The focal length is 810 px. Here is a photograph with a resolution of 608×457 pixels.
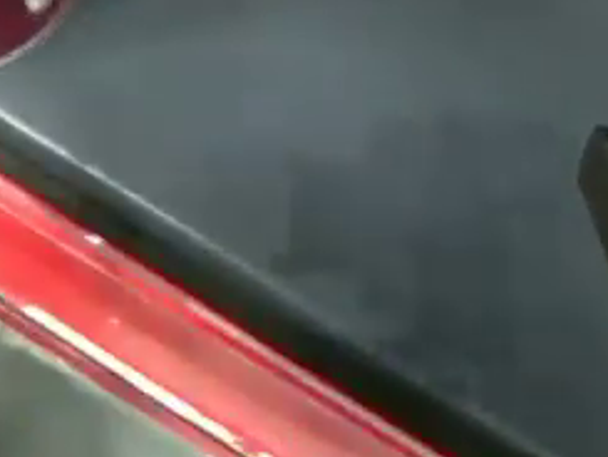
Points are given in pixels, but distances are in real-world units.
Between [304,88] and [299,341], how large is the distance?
0.177 feet

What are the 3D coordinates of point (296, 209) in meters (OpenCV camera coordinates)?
(-0.002, -0.004, 0.169)

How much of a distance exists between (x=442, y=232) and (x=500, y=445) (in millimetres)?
44

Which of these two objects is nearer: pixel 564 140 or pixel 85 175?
pixel 85 175

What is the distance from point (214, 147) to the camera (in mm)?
168

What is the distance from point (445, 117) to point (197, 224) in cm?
6.0

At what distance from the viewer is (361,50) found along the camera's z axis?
0.592ft

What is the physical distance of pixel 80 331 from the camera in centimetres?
16.5

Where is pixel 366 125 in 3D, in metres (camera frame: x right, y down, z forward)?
(0.013, -0.022, 0.177)

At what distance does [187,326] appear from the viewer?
16.2 centimetres

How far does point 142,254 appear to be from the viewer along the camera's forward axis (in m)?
0.163

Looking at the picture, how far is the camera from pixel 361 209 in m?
0.172

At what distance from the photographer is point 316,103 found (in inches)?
6.90

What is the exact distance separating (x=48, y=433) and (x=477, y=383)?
3.123 ft

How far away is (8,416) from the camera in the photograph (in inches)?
40.07

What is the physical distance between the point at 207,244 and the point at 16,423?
959mm

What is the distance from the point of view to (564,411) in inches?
6.85

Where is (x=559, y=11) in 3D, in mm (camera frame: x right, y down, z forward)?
(58, -50, 194)

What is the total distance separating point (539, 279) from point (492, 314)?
13mm
